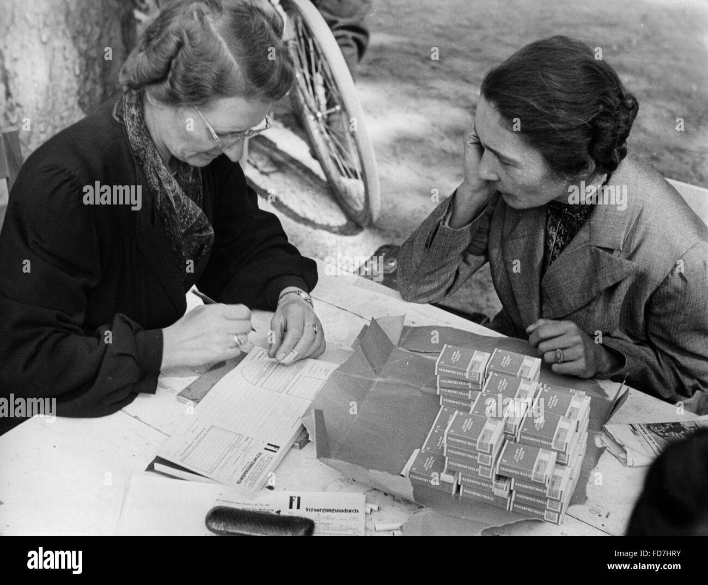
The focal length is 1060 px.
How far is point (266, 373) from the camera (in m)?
1.50
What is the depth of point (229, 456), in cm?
134.6
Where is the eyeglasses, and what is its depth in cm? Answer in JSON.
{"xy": [233, 134], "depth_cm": 149.3}
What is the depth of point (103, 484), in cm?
130.5
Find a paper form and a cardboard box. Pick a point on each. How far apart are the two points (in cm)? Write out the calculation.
Paper form: pixel (199, 498), depth: about 129.2 cm
Cardboard box: pixel (475, 433), depth: about 124.9 cm
Difference across the image: about 34.2 cm
Depth difference = 129.2 - 124.9 = 4.3 cm
Straight-line distance = sqrt(difference across the image^2 + depth difference^2) = sqrt(34.2^2 + 4.3^2) = 34.5 cm
